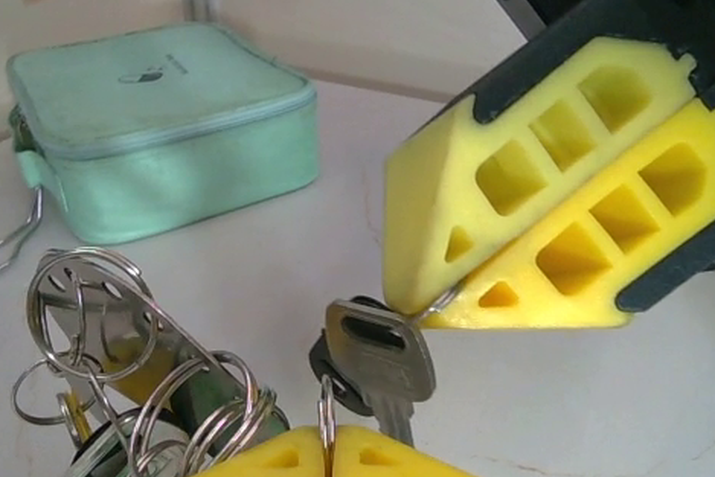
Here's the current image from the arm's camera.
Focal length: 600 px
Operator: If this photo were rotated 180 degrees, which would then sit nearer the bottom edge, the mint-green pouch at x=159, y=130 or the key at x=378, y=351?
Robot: The mint-green pouch
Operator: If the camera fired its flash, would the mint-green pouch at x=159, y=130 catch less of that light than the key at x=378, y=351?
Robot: Yes
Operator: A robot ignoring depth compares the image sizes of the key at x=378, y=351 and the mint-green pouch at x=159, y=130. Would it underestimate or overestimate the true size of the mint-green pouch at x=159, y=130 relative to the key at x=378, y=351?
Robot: Underestimate
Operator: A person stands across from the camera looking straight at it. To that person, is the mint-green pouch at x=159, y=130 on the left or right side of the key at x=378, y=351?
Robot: Right
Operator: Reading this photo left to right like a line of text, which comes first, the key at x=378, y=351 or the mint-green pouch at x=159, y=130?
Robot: The mint-green pouch
